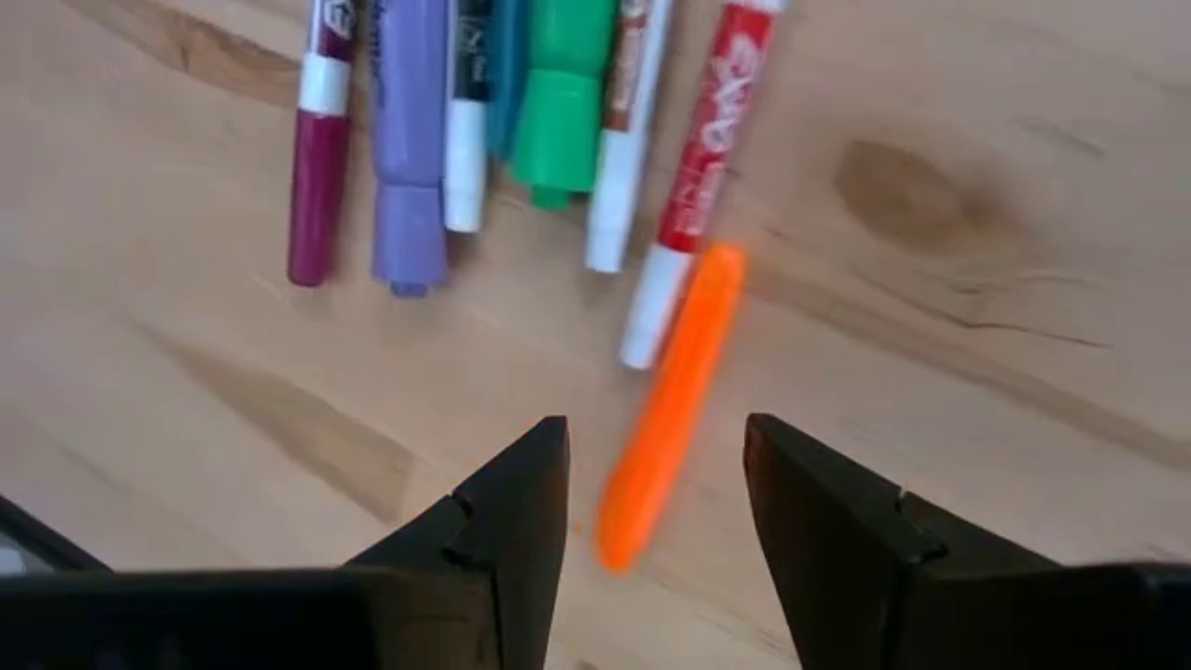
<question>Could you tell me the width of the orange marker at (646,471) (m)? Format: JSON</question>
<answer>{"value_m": 0.013}</answer>
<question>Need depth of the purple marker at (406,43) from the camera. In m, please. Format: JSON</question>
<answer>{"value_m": 0.130}</answer>
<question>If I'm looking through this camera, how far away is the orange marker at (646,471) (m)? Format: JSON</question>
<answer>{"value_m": 0.150}</answer>
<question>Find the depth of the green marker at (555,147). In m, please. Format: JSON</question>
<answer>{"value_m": 0.127}</answer>
